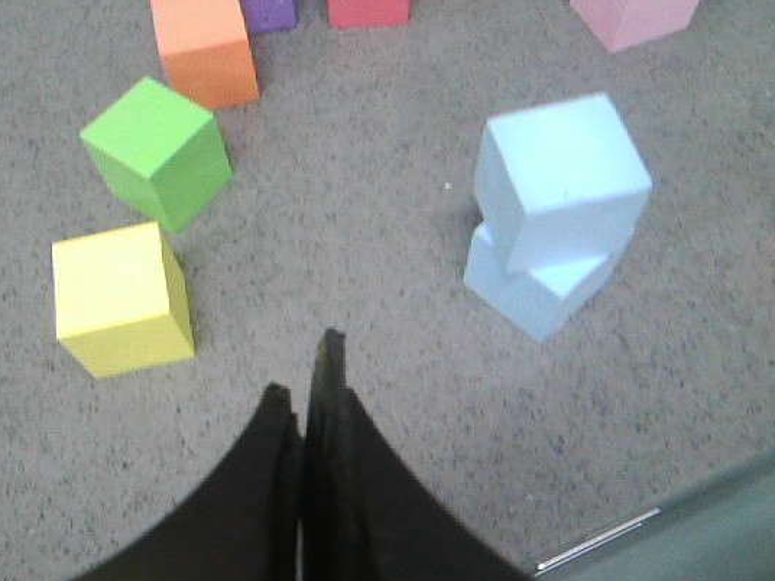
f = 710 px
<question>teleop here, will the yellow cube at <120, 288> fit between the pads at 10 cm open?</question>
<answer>Yep.</answer>
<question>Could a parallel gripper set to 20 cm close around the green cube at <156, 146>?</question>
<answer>Yep.</answer>
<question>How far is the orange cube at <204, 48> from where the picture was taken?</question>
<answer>47.0 cm.</answer>
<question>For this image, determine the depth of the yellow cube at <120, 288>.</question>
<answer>38.0 cm.</answer>
